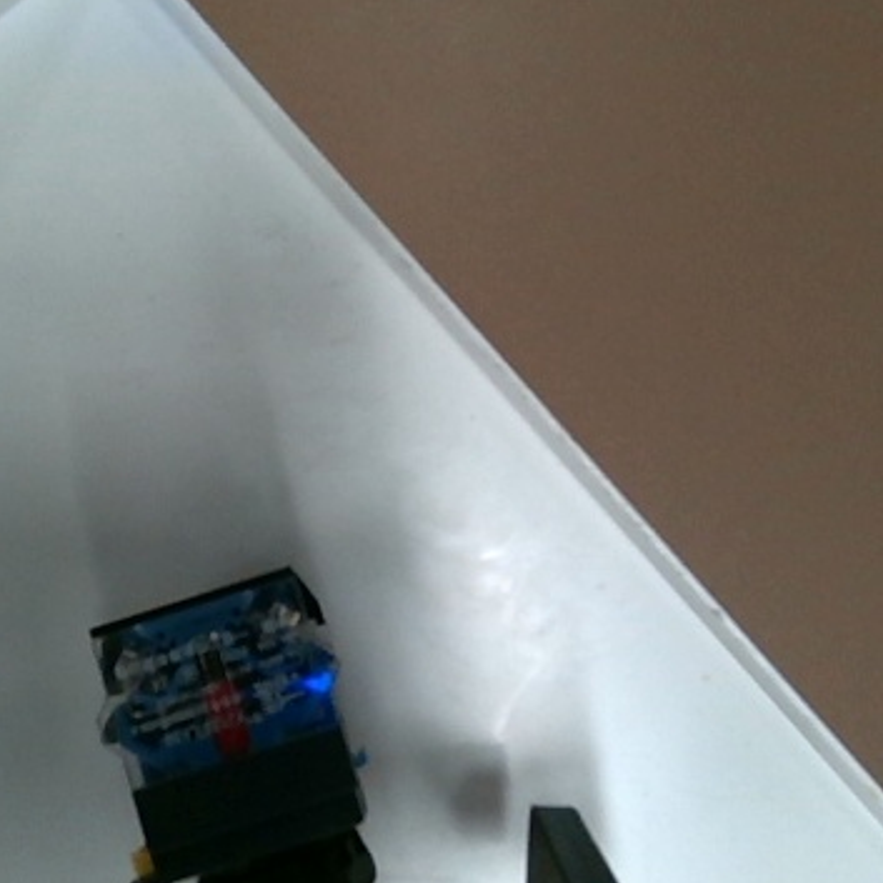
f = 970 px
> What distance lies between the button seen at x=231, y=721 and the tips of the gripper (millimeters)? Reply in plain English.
The button seen at x=231, y=721 sits 28 millimeters from the gripper's fingertips.
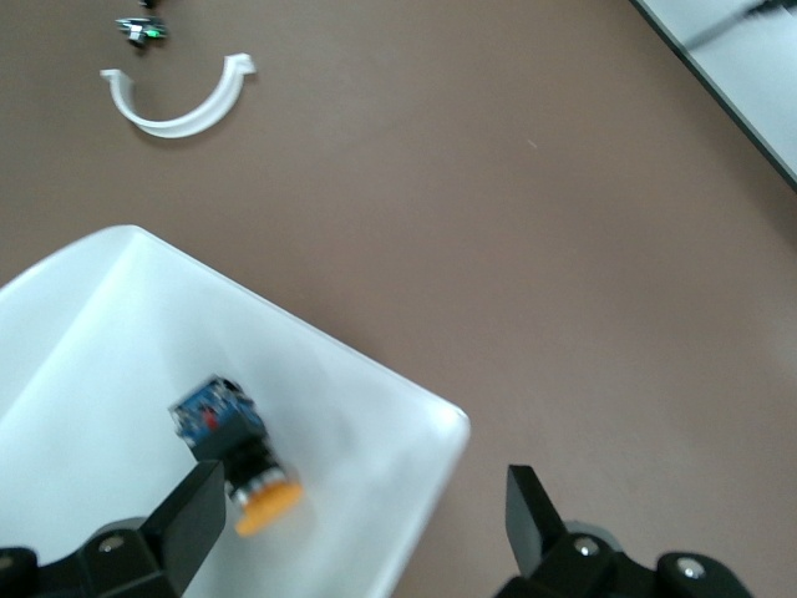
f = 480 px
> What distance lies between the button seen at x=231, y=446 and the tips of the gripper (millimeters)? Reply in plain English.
The button seen at x=231, y=446 sits 128 millimeters from the gripper's fingertips.
